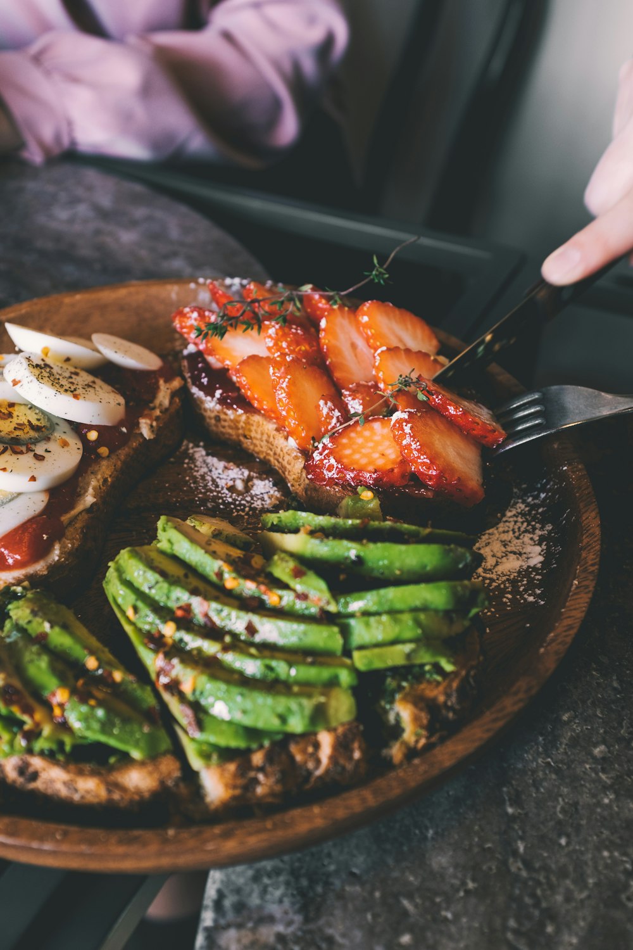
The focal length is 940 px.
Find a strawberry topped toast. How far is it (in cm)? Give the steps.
Location: (332, 394)
Endpoints: (173, 317), (480, 463)
Span in the image = √((480 − 173)² + (463 − 317)²) = 340 px
Actual span ≈ 15.0 cm
Distance = focal length × actual span / span in the image = 940 × 15.0 / 340 = 41.5 cm
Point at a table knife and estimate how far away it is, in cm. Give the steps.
Location: (513, 322)
Endpoints: (437, 379), (620, 258)
Span in the image = √((620 − 437)² + (379 − 258)²) = 219 px
Actual span ≈ 9.3 cm
Distance = focal length × actual span / span in the image = 940 × 9.3 / 219 = 39.9 cm
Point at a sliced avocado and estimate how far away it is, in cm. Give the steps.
Location: (228, 646)
Endpoints: (106, 589), (355, 684)
Span in the image = √((355 − 106)² + (684 − 589)²) = 267 px
Actual span ≈ 8.7 cm
Distance = focal length × actual span / span in the image = 940 × 8.7 / 267 = 30.6 cm
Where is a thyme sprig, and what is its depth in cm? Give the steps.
Location: (290, 302)
Endpoints: (195, 332), (418, 239)
Span in the image = √((418 − 195)² + (332 − 239)²) = 242 px
Actual span ≈ 11.1 cm
Distance = focal length × actual span / span in the image = 940 × 11.1 / 242 = 43.1 cm
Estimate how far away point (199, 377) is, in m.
0.447
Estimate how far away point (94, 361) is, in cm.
43.0
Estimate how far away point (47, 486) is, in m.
0.381
